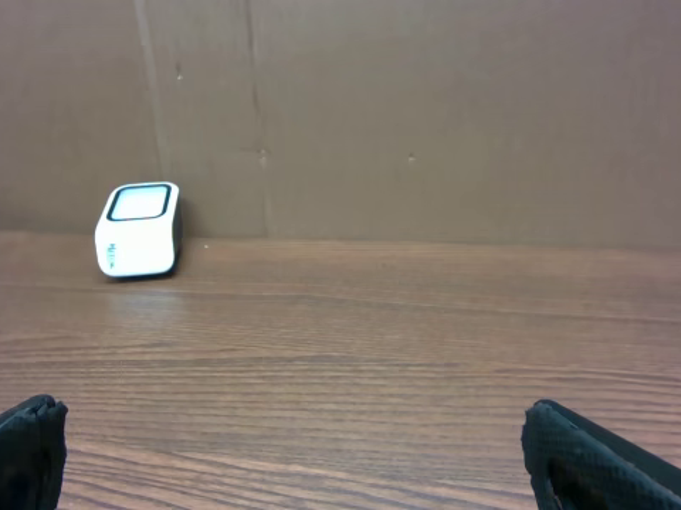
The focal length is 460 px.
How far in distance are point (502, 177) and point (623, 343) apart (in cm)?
24.3

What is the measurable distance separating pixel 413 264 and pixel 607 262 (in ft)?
0.76

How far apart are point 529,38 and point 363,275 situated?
32.0cm

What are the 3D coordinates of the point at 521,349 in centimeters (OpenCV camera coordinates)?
(16.0, 8.4, 42.2)

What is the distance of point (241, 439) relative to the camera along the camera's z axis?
1.065ft

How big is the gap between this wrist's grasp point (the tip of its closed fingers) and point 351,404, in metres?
0.28

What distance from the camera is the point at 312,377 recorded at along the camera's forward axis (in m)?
0.39

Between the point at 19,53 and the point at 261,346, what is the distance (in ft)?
1.73

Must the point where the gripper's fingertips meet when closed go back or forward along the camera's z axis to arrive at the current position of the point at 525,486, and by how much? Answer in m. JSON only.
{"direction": "forward", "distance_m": 0.200}

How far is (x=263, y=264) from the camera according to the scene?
57.9 cm

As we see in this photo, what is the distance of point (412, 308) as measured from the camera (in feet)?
1.59

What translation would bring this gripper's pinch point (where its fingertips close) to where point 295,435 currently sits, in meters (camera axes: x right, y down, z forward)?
(-0.024, 0.095, 0.234)

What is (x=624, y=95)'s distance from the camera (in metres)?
0.54

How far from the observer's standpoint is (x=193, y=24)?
0.54m

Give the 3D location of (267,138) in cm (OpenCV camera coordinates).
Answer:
(-9.6, -15.3, 59.6)

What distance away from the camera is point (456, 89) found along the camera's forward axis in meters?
0.55

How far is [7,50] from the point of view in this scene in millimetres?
579

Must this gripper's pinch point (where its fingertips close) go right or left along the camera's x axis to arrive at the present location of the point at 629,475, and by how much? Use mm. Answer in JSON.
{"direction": "right", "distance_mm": 51}

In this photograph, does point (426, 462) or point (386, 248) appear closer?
point (426, 462)

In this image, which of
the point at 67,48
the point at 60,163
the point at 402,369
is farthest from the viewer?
the point at 60,163

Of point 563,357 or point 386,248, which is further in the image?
point 386,248

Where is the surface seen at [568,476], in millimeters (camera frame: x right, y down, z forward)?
(41, 40, 85)

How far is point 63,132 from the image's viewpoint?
620mm

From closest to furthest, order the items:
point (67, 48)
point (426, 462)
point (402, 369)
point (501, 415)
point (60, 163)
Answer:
point (426, 462) < point (501, 415) < point (402, 369) < point (67, 48) < point (60, 163)

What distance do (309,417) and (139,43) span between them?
19.72 inches

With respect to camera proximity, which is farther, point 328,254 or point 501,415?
point 328,254

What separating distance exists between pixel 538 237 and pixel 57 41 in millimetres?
677
